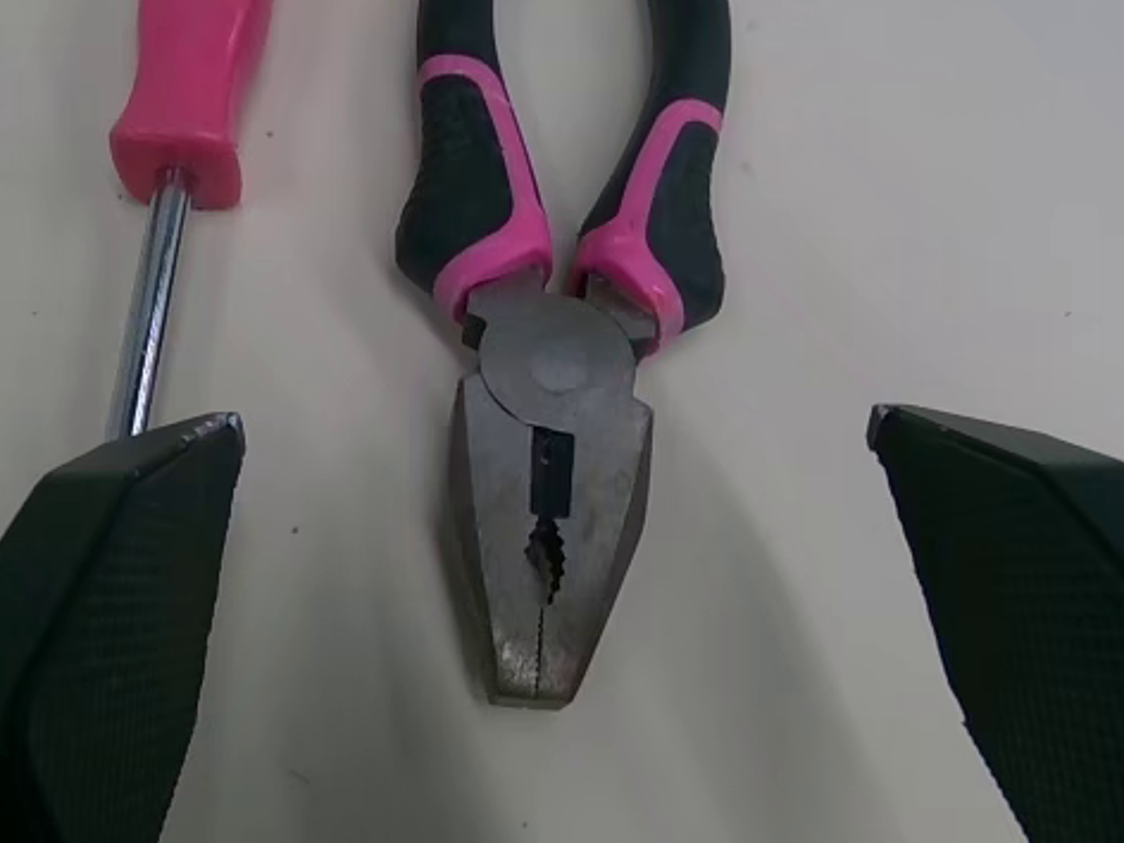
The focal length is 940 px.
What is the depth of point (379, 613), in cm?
12.4
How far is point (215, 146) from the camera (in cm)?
14.5
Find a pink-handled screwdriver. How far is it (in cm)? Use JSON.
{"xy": [189, 41], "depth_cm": 15.0}
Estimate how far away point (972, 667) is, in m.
0.08
